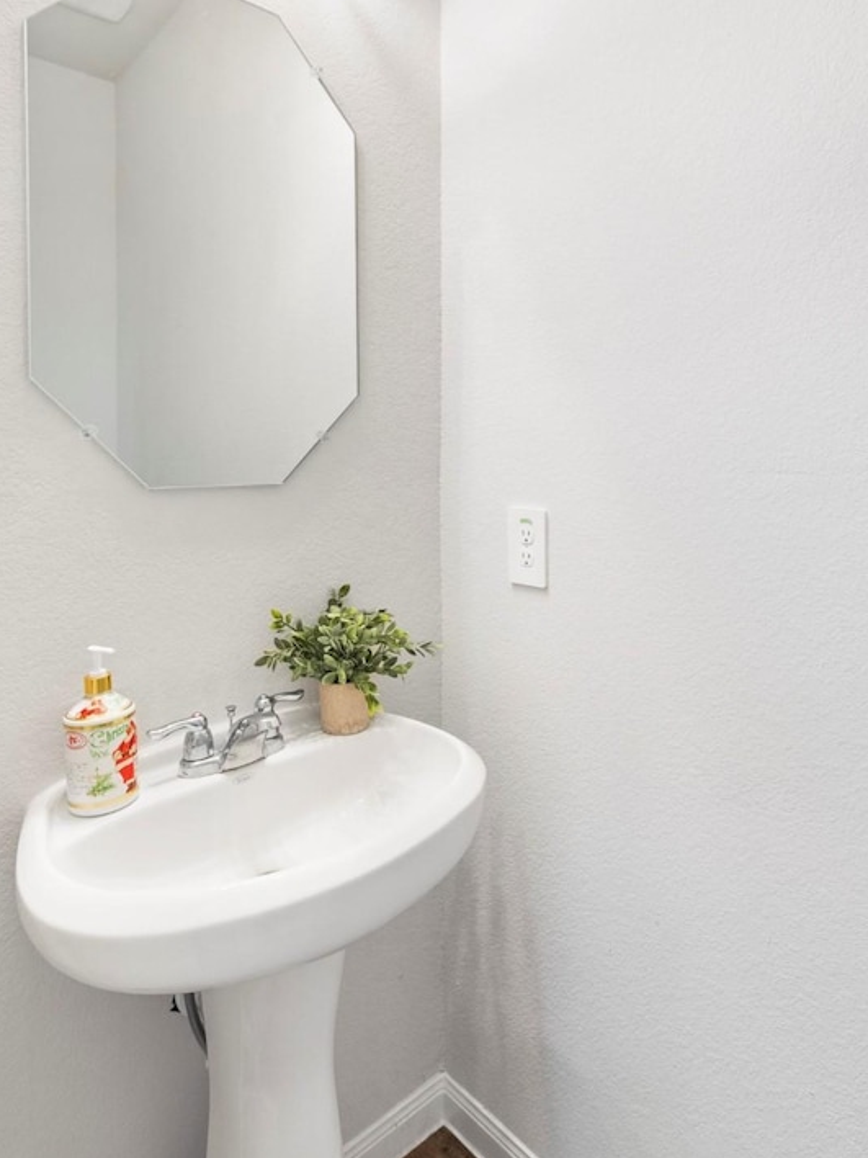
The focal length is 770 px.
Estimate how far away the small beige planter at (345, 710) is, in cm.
117.1
